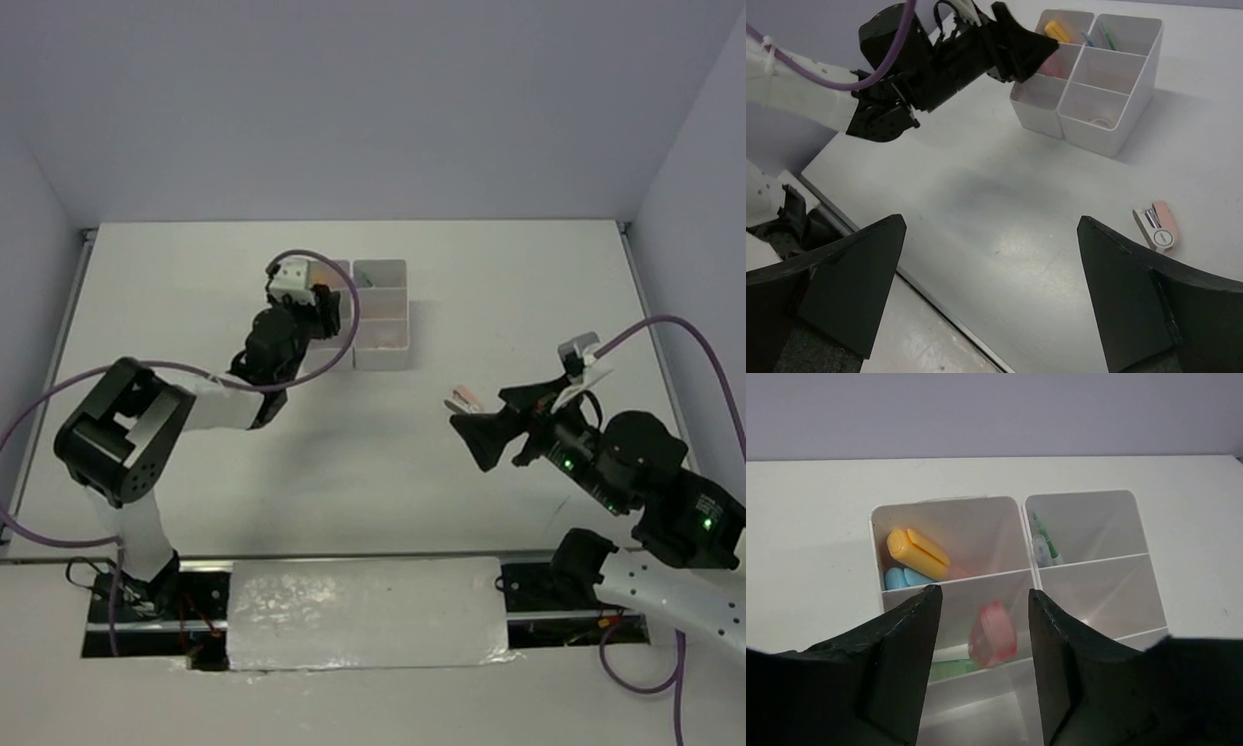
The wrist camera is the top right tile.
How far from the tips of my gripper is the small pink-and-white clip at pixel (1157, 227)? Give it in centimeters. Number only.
30.6
